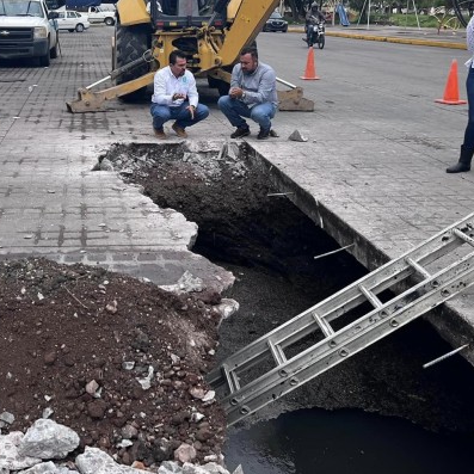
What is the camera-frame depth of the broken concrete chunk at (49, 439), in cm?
294.3
